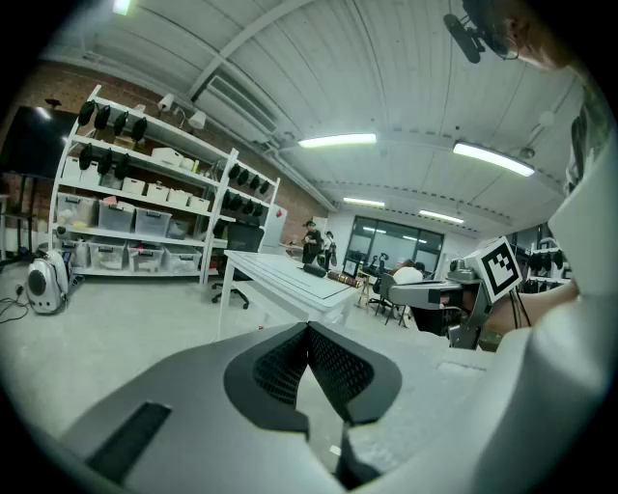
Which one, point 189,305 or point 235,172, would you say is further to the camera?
point 235,172

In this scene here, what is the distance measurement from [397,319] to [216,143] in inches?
183.79

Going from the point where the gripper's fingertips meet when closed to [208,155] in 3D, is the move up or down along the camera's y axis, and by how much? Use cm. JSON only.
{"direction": "up", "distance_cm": 145.3}

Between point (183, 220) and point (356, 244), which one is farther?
point (356, 244)

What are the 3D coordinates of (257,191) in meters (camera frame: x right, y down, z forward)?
(-1.085, -1.231, 2.942)

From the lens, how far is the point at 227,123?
1.84 m

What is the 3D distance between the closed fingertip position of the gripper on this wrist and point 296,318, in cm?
68.1

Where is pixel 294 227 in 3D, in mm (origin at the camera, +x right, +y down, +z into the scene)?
(-422, -659, 4496)

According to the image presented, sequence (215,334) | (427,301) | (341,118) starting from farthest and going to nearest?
1. (341,118)
2. (215,334)
3. (427,301)

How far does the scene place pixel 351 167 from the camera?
3.14m

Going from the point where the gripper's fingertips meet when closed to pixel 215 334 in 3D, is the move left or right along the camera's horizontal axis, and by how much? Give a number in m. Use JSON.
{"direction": "left", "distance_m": 0.843}

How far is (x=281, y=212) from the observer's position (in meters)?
3.00

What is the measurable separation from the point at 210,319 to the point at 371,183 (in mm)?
4369

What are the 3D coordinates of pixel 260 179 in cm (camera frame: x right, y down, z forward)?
(-84.7, -122.9, 240.5)

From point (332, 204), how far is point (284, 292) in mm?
5760

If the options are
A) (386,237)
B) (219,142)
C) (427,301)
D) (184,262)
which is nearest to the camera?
(427,301)

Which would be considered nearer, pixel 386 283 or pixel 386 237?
pixel 386 283

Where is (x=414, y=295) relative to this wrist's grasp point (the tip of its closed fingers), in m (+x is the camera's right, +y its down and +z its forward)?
(0.142, 0.013, 0.062)

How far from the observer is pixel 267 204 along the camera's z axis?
2.59 meters

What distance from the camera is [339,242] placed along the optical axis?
5.96 meters

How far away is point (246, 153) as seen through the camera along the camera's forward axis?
2.60m

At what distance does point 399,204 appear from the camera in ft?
13.62

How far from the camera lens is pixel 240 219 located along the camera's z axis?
6.484ft

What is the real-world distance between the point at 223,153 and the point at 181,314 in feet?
6.77

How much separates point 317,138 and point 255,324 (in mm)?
2655

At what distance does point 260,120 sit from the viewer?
1820 mm

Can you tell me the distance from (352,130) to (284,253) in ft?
9.55
